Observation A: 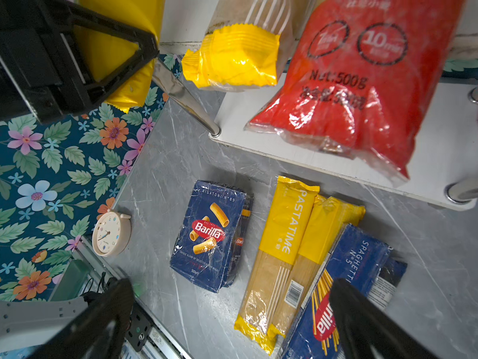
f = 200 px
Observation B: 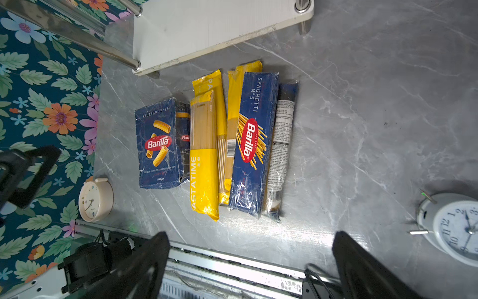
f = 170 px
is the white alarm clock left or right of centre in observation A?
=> left
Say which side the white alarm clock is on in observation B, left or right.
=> left
